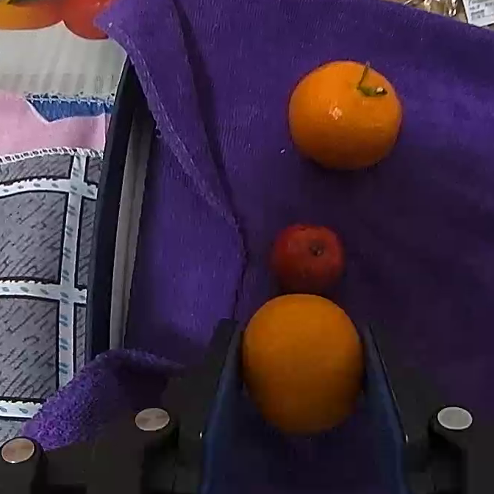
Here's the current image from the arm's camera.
farther one between the stemmed orange @ (344, 115) and the purple towel @ (493, 223): the purple towel
estimated width of the stemmed orange @ (344, 115): 4.2 cm
the small red fruit @ (307, 258) depth from viewpoint: 14.3 cm
